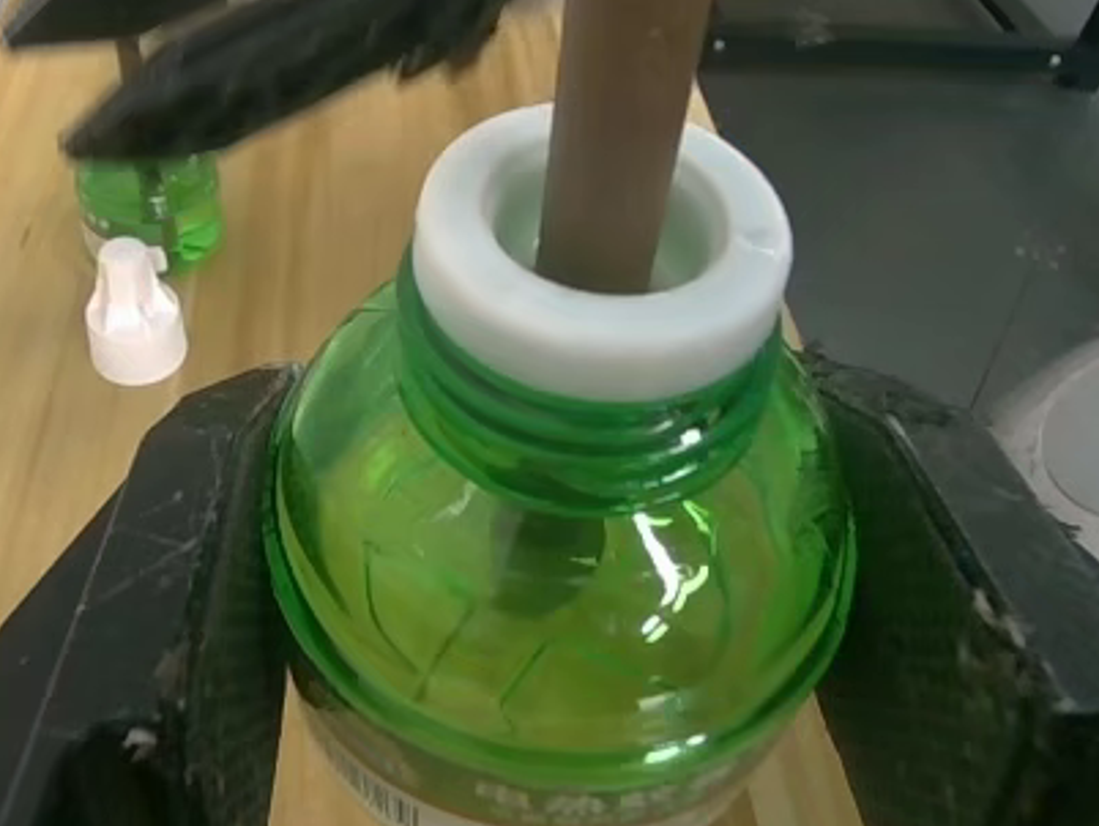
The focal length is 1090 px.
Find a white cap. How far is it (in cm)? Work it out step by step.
Position in the image: (138, 318)
Edge pixels: (120, 238), (144, 383)
Apparent size = √((144 − 120)² + (383 − 238)²) = 147 px
Real size ≈ 4.0 cm
Distance = focal length × real size / apparent size = 1090 × 4.0 / 147 = 29.7 cm
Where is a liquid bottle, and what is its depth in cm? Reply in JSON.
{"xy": [564, 575], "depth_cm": 6.9}
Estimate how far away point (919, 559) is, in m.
0.068
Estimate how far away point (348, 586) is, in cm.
7.2
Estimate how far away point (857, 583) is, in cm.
7.6
